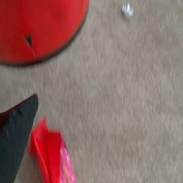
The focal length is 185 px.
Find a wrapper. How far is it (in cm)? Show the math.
Pixel: (59, 173)
Opposite edges: (43, 177), (72, 166)
Size in the image = √((72 − 43)² + (177 − 166)²) = 31 px
Physical size ≈ 4.7 cm
Distance = focal length × physical size / size in the image = 185 × 4.7 / 31 = 28.0 cm
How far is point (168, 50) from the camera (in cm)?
55.2
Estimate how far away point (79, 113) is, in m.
0.365
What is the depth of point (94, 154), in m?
0.350
